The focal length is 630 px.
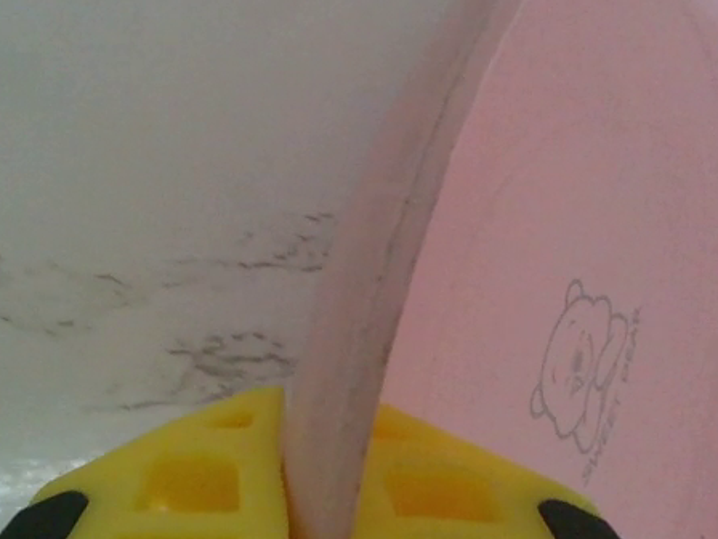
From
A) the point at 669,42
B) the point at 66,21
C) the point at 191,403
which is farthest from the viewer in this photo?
the point at 669,42

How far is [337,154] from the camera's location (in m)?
0.12

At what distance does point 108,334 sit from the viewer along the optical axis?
0.340ft

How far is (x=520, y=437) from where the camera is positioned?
146 millimetres

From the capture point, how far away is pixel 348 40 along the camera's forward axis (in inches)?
4.66

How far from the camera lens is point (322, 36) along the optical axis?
0.377 ft

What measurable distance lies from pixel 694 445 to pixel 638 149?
0.306 feet

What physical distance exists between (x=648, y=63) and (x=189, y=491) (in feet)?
0.43

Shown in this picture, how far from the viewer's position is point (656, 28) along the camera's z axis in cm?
14.0

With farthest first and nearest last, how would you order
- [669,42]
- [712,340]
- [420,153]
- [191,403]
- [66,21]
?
1. [712,340]
2. [669,42]
3. [191,403]
4. [66,21]
5. [420,153]

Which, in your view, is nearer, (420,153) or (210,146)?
(420,153)

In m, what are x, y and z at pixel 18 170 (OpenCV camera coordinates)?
(-0.051, -0.015, 0.090)

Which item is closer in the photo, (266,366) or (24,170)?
(24,170)

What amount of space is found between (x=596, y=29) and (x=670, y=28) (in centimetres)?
2.6

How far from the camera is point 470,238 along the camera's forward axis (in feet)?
0.40

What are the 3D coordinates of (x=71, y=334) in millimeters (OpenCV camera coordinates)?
(-47, 11, 100)

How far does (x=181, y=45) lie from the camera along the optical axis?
100mm

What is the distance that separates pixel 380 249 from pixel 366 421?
0.72 inches

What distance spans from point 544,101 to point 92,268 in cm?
9.1

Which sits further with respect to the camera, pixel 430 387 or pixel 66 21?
pixel 430 387

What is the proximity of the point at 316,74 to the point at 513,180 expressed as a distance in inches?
1.75

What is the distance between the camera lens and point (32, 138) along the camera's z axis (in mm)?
90

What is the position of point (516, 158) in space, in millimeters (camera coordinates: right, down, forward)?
(31, -22, 126)
